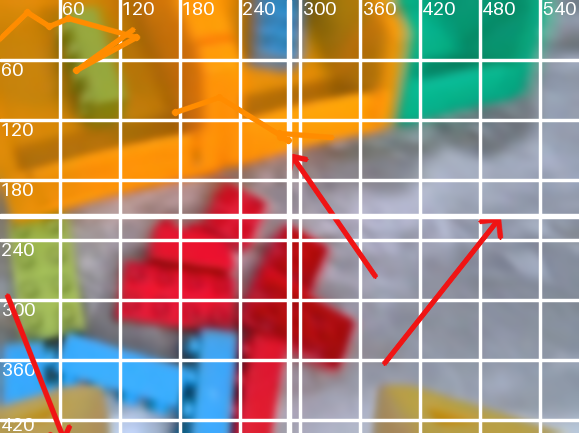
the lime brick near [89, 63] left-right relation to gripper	left
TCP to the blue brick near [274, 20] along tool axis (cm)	34.5
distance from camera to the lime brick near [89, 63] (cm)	34.5
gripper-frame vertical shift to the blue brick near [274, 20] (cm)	0.2 up
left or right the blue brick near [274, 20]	right
